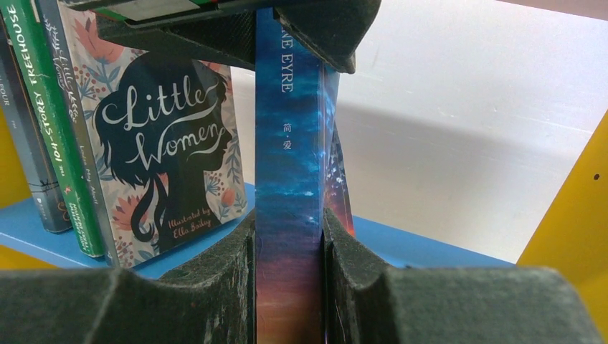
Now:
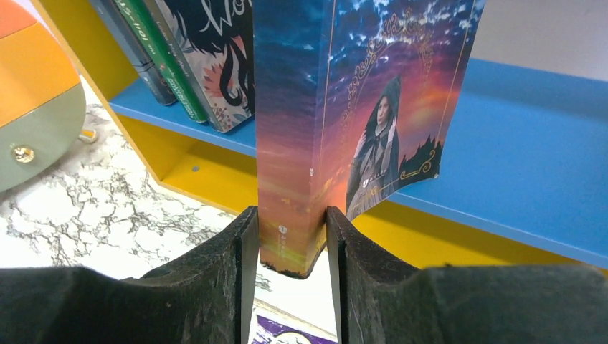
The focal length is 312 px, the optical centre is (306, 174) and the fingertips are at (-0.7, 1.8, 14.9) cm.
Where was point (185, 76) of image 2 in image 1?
[93, 203]
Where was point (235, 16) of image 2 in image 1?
[166, 156]
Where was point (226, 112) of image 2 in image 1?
[131, 248]
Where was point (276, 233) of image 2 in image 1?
out of view
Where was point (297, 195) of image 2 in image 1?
out of view
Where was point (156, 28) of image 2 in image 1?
[77, 151]
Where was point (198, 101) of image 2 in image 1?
[99, 232]
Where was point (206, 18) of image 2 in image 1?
[136, 152]
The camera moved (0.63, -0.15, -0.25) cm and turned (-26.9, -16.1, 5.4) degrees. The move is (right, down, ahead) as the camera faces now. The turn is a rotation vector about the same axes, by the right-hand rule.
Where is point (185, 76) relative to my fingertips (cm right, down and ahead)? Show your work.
Match in image 1: (93, 203)
Lens distortion: small
Corrected for the turn = (93, 203) rotated by (26.9, 16.1, -5.4) degrees = (193, 71)
Parallax in x = 193 - 185 = 8 px, too small to triangulate
Depth by eye ≈ 24.2 cm
Right of the camera ≈ -9.5 cm
Down from the camera ≈ -7.7 cm
Offset = (right, down, depth) - fingertips = (-9.5, -7.7, 24.2) - (-0.7, 1.8, 14.9) = (-8.8, -9.5, 9.3) cm
Between the fingers? no
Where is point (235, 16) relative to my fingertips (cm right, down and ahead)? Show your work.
Match in image 1: (166, 156)
Lens distortion: small
Corrected for the turn = (166, 156) rotated by (26.9, 16.1, -5.4) degrees = (243, 12)
Parallax in x = 243 - 235 = 8 px, too small to triangulate
Depth by eye ≈ 23.9 cm
Right of the camera = (x - centre x) · depth / focal length = (235 - 306) · 23.9 / 312 = -5.4 cm
Down from the camera = (y - centre y) · depth / focal length = (16 - 174) · 23.9 / 312 = -12.1 cm
Offset = (right, down, depth) - fingertips = (-5.4, -12.1, 23.9) - (-0.7, 1.8, 14.9) = (-4.7, -13.9, 9.0) cm
Between the fingers? no
